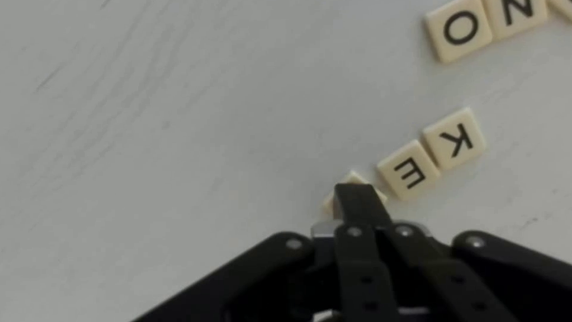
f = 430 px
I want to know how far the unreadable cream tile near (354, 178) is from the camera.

17.5 centimetres

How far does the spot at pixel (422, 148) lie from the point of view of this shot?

17.0 centimetres

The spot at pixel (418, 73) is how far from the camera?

16.1 centimetres

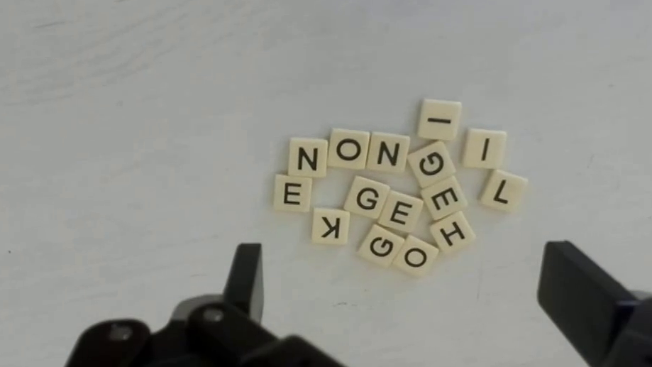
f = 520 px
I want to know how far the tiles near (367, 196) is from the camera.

26.3 centimetres

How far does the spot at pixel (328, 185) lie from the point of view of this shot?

26.3 centimetres

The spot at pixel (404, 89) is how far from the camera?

25.0 centimetres

